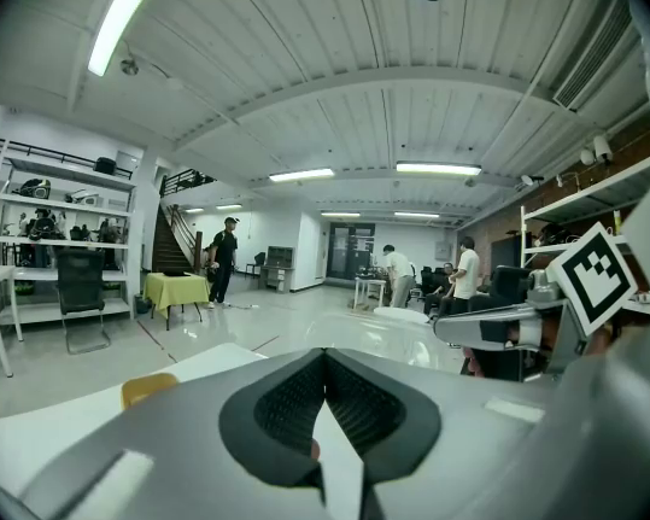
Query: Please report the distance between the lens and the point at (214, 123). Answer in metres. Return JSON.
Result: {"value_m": 2.021}
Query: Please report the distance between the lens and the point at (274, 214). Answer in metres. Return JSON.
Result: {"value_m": 5.485}
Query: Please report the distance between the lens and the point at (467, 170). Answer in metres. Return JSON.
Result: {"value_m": 2.058}
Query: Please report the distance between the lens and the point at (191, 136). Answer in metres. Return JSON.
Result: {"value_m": 2.234}
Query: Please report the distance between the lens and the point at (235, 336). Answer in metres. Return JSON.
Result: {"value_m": 2.166}
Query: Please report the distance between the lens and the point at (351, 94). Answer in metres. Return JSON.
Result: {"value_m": 1.640}
